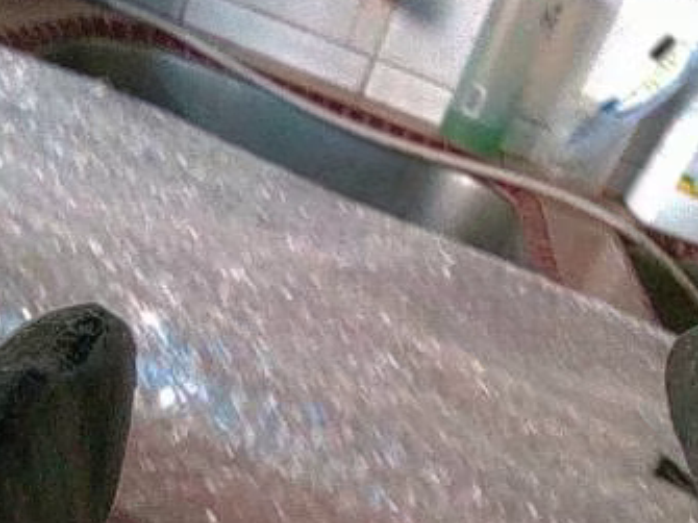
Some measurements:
From this vantage point, how far off is point column 682, row 211? I need it in centimetres. -> 75.1
quick q: point column 217, row 184 farther from cam than point column 428, row 126? Reply YES or NO. -> NO
Find out if point column 551, row 255 is farther than 30 centimetres from the camera
Reply YES or NO. -> YES
Point column 628, row 326 or point column 415, row 519: which one is farther away from the camera? -> point column 628, row 326
Can you tell how far point column 536, row 221 is from the camera? I need it in centimetres. -> 65.3
Estimate the distance that separates point column 551, row 255 and point column 682, row 211. I need it in centimetres. -> 22.3
